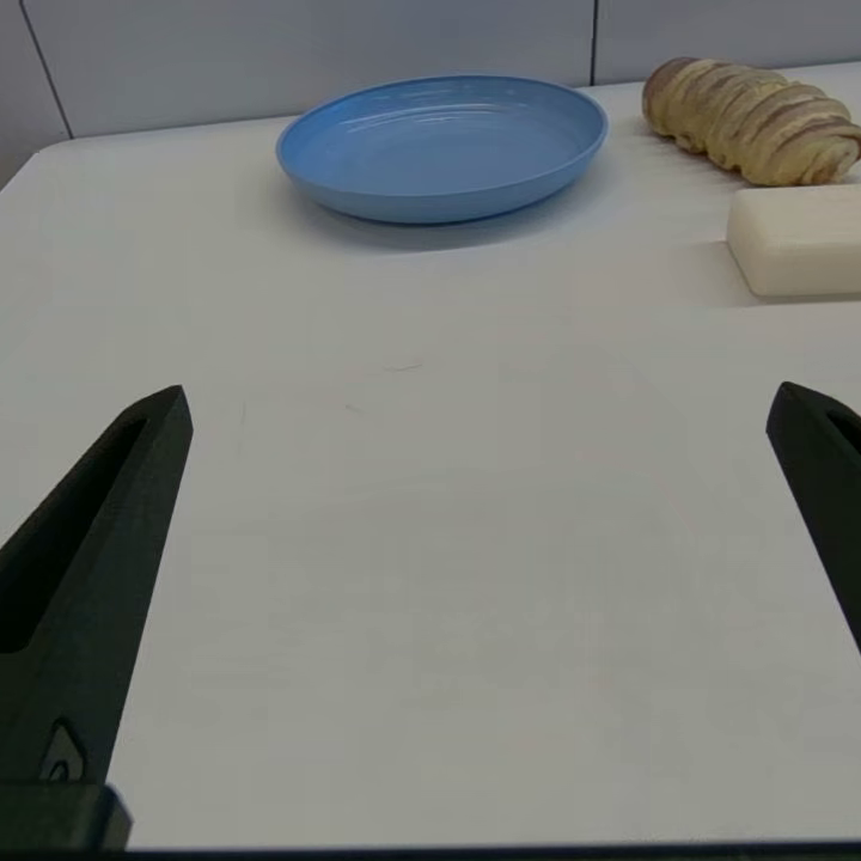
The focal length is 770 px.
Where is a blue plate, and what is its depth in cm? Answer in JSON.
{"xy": [428, 151], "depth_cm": 50.6}
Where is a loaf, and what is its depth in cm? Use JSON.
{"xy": [742, 115], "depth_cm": 42.9}
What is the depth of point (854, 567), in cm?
9.8
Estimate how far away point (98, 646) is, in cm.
8.2
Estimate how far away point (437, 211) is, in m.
0.406
